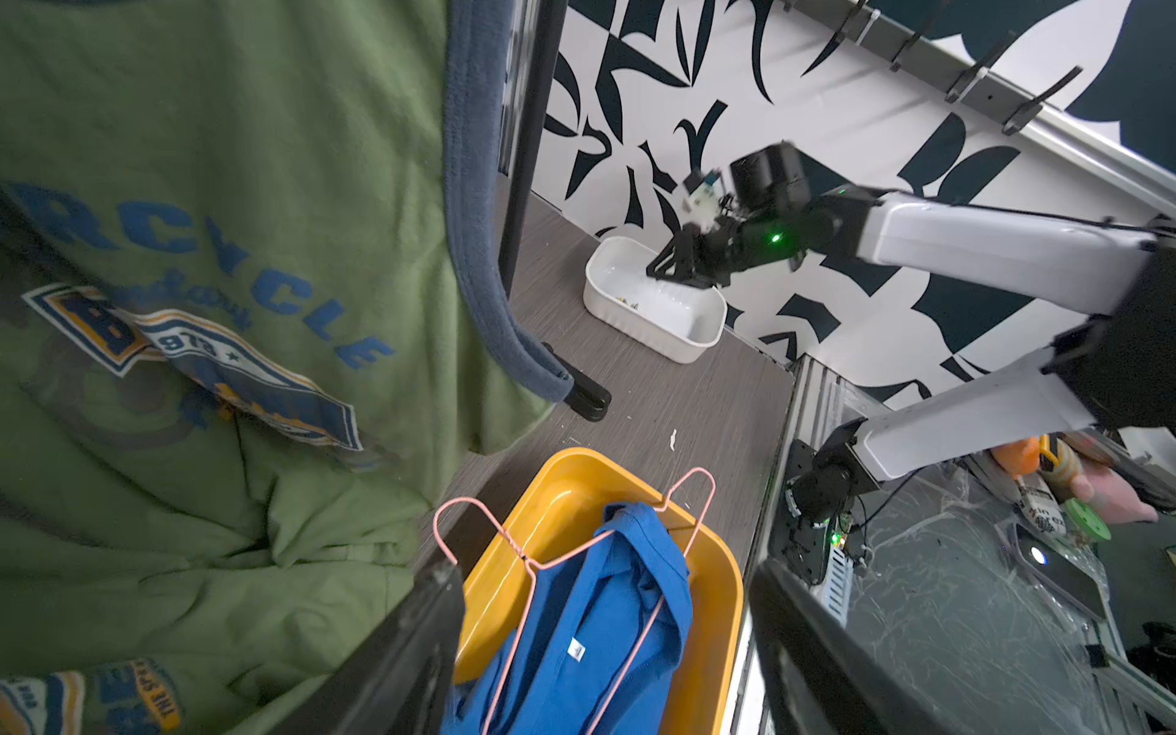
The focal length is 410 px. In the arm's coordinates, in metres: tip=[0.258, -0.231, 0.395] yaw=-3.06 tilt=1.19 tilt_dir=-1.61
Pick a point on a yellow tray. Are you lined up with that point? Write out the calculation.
Yellow tray: at (557, 514)
Going straight down, the gripper lands at: (488, 689)
Offset right in the image ≈ 0.058 m
Offset up in the image ≈ 0.157 m
Image right, in the arm's axes = (cos(yaw), sin(yaw)) = (cos(-3.06), sin(-3.06)) = (-0.997, -0.082)
Image up, in the arm's axes = (-sin(yaw), cos(yaw)) = (0.082, -0.997)
Move = offset right × image right + offset up × image up = 0.058 × (-0.997, -0.082) + 0.157 × (0.082, -0.997) = (-0.045, -0.161) m
Target = tip + move = (0.258, -0.231) + (-0.045, -0.161) = (0.213, -0.392) m
Distance to move = √((-0.045)² + (-0.161)²) = 0.167 m
Lined up (within 0.02 m)? 0.167 ≥ 0.02, so no
